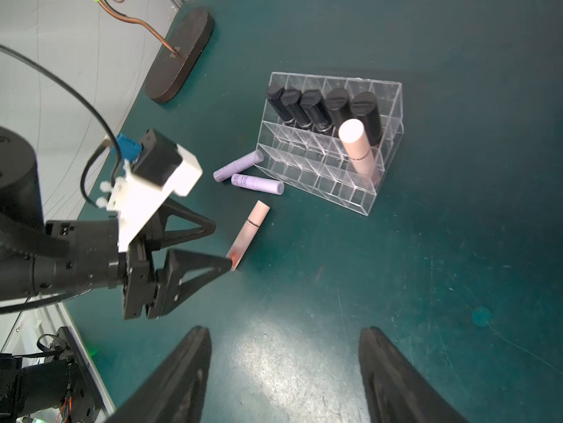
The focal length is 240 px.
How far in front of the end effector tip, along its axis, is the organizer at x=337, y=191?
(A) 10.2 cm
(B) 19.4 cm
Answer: (B)
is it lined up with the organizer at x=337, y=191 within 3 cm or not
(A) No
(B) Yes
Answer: (A)
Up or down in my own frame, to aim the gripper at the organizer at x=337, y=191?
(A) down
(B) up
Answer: (A)
